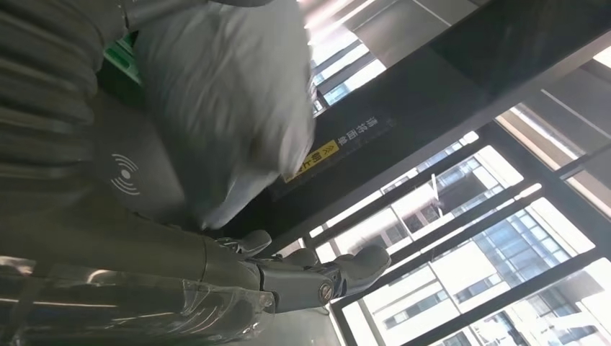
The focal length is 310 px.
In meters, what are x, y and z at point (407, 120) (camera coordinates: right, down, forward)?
(0.134, -0.073, 0.402)

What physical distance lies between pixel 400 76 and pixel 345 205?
0.199 m

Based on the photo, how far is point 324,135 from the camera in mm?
449

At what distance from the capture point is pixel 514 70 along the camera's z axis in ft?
1.200

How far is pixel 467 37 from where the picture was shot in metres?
0.416

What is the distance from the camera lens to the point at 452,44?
422 mm

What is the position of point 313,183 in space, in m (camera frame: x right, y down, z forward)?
(0.012, 0.009, 0.425)

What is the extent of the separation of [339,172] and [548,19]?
1.025 feet

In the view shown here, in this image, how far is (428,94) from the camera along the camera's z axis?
1.329 ft

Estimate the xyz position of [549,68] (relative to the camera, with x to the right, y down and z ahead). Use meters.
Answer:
(0.279, -0.123, 0.350)

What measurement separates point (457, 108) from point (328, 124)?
17.1 centimetres

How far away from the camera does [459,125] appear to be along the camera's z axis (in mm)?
371

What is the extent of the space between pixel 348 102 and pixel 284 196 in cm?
16.7

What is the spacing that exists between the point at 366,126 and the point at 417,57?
12.8 cm

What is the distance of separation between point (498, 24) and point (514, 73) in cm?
8.3

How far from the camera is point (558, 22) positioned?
0.364 metres

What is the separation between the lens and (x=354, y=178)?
0.404m

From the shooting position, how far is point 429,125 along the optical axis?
38.6 cm
